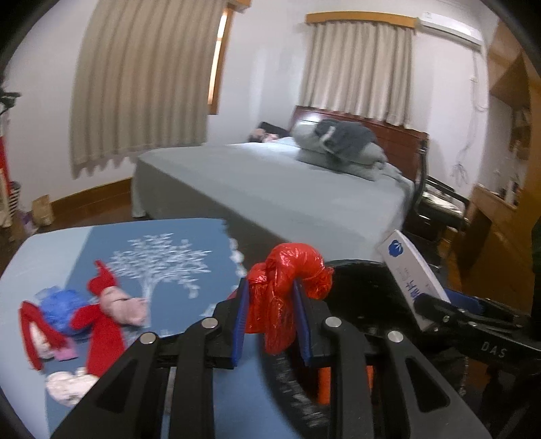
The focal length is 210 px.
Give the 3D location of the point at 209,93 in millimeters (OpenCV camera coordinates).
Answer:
(-719, -1613, 1977)

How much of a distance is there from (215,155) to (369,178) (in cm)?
109.7

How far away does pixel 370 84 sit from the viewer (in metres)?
1.758

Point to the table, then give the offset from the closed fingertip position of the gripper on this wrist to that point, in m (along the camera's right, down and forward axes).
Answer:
(159, 257), offset (-0.197, 0.013, 0.200)

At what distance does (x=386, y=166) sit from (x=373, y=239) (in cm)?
151.8

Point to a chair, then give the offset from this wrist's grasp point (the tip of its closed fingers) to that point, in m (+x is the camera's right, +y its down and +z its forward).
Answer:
(439, 206), offset (1.225, -0.206, 0.987)

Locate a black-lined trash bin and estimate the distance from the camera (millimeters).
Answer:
[358, 277], 356 millimeters

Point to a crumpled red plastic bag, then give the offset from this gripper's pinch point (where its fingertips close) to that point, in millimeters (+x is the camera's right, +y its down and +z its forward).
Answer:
(287, 284), offset (11, -3, -12)

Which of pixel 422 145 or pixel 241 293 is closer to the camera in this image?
pixel 241 293

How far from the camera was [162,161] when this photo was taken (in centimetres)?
114.4

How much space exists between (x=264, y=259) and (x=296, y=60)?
9.965ft

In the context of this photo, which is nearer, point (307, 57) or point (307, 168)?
point (307, 168)

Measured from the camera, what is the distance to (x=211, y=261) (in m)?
0.347

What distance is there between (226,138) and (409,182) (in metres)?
2.248

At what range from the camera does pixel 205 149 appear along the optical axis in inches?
59.10

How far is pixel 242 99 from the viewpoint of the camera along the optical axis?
7.851 ft

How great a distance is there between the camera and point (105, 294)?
0.187 m

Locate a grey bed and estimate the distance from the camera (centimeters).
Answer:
(271, 189), 84.0 centimeters

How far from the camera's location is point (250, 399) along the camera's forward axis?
158mm

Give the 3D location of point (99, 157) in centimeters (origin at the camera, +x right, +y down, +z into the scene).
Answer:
(-157.2, -67.3, 133.4)

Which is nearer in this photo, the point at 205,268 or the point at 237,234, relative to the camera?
the point at 205,268

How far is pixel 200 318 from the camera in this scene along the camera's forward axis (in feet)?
0.793
